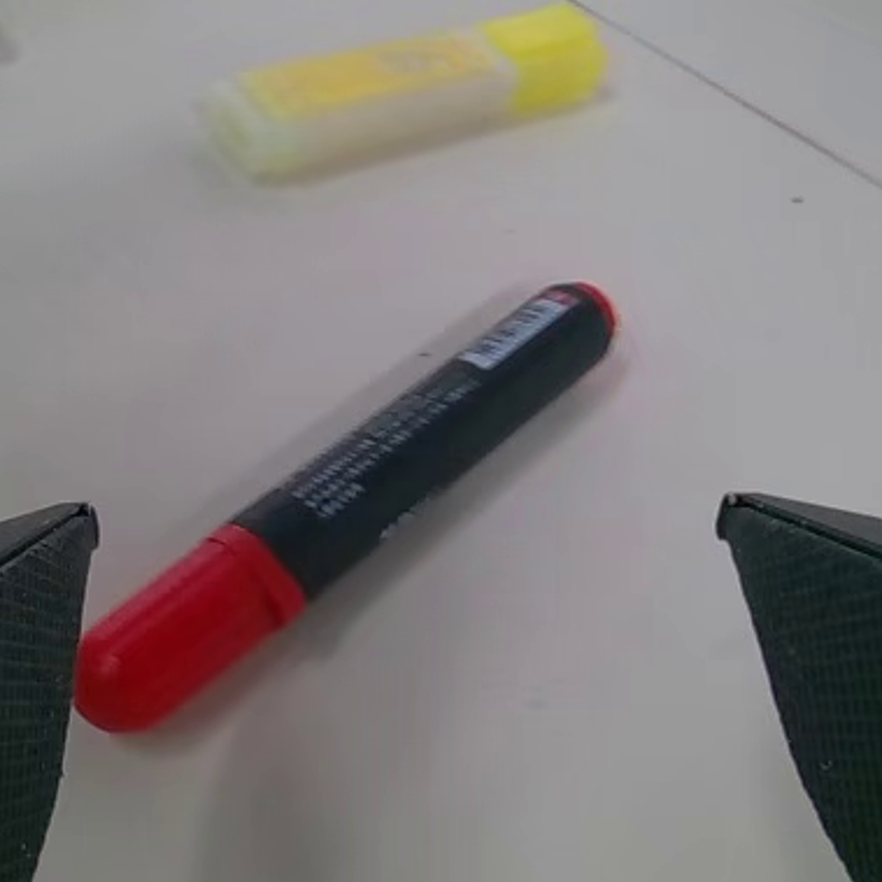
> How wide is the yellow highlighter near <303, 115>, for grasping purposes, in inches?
1.0 inches
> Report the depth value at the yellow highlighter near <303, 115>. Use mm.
215 millimeters
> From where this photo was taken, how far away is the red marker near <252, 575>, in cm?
13.9 centimeters
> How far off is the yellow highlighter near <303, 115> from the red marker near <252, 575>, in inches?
5.0 inches
